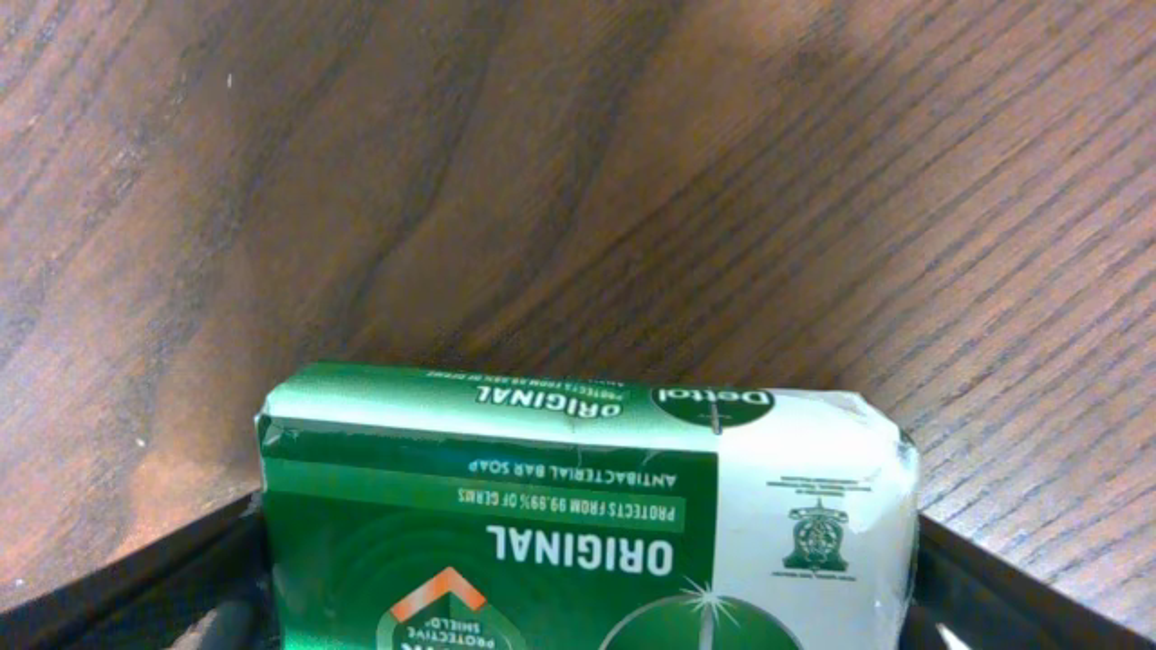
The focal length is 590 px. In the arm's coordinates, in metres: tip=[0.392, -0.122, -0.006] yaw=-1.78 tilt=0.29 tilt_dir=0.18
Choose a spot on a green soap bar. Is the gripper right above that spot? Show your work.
Green soap bar: pixel (512, 513)
Where the gripper would land: (571, 537)
Error right in the picture ≈ -0.005 m
Error up in the picture ≈ 0.014 m
Picture right, in the arm's axes = (cos(yaw), sin(yaw)) = (cos(-1.78), sin(-1.78)) = (-0.208, -0.978)
Picture up, in the arm's axes = (-sin(yaw), cos(yaw)) = (0.978, -0.208)
Move = error right × picture right + error up × picture up = -0.005 × (-0.208, -0.978) + 0.014 × (0.978, -0.208) = (0.015, 0.002) m
Target = tip + move = (0.392, -0.122) + (0.015, 0.002) = (0.407, -0.120) m
Distance to move = √(0.015² + 0.002²) = 0.015 m
Lined up (within 0.02 m)? 0.015 < 0.02, so yes
